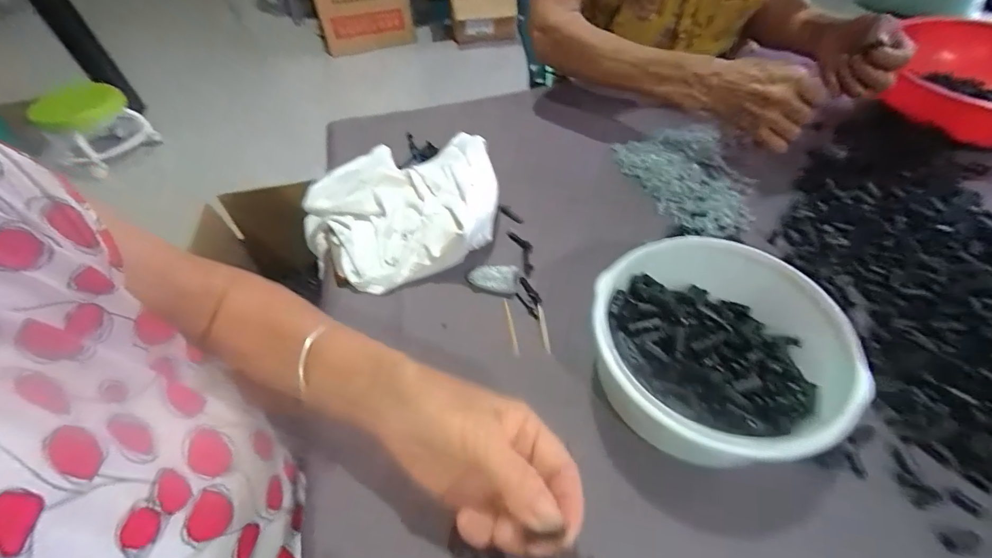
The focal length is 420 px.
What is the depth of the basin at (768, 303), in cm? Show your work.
Edge pixels: (595, 361), (868, 361)
True size ~ 19.9 cm
Apparent size = 868 - 595 = 273 px
Depth = focal length * true size / apparent size = 420 * 19.9 / 273 = 30.6 cm
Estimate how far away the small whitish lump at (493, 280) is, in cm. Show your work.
Edge pixels: (465, 277), (519, 280)
True size ~ 5.1 cm
Apparent size = sqrt((519 - 465)**2 + (280 - 277)**2) = 54 px
Depth = focal length * true size / apparent size = 420 * 5.1 / 54 = 39.7 cm
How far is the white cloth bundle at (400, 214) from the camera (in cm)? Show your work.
Edge pixels: (308, 248), (496, 175)
True size ~ 22.1 cm
Apparent size = sqrt((496 - 308)**2 + (248 - 175)**2) = 202 px
Depth = focal length * true size / apparent size = 420 * 22.1 / 202 = 46.0 cm
